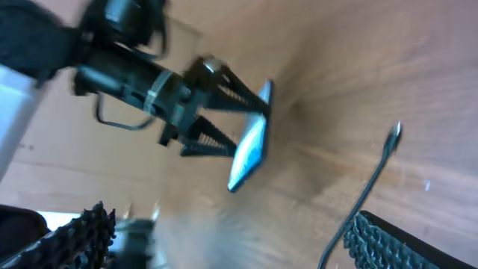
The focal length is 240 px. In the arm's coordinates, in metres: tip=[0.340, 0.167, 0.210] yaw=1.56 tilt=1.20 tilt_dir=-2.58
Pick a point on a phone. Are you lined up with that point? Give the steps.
Phone: pixel (250, 146)
Spot straight below the gripper: (439, 243)
Offset right in the image ~ -0.107 m
Offset up in the image ~ 0.097 m
Image right, in the arm's axes = (cos(yaw), sin(yaw)) = (cos(1.56), sin(1.56)) = (0.011, 1.000)
Image up, in the arm's axes = (-sin(yaw), cos(yaw)) = (-1.000, 0.011)
Move = offset right * image right + offset up * image up = -0.107 * (0.011, 1.000) + 0.097 * (-1.000, 0.011) = (-0.098, -0.106) m
Goal = tip + move = (0.340, 0.167) + (-0.098, -0.106) = (0.242, 0.061) m
Distance to move = sqrt((-0.098)**2 + (-0.106)**2) = 0.144 m
Lined up (within 0.02 m)? 0.144 >= 0.02, so no
